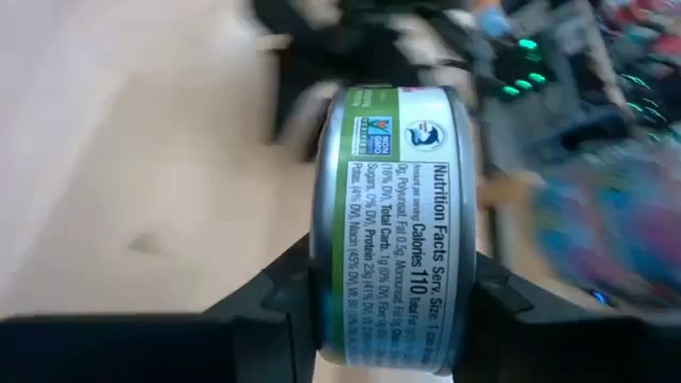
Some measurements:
please estimate depth for the surface at (23, 188)
Give it in millimeters.
206 mm

At what distance from the camera does the surface at (310, 45) appear? Give it in millimeters.
255 mm

Camera distance of the surface at (204, 80)? Give it in millimeters.
312 mm

How far apart are the surface at (420, 352) and the surface at (364, 251) in real space, point to point? Give it in millimeters.
28 mm

If I drew a straight line from the surface at (310, 45) to the surface at (204, 80), how long would it be? Give it in millimeters.
115 mm

What's the camera depth reading for the surface at (420, 352)? Give it in millimeters.
79 mm

Which one is farther, camera-wise: the surface at (364, 251) or the surface at (306, 198)?
The surface at (306, 198)

If I'm looking through this camera, how far away is the surface at (593, 203)? Give it in millimeters.
227 mm

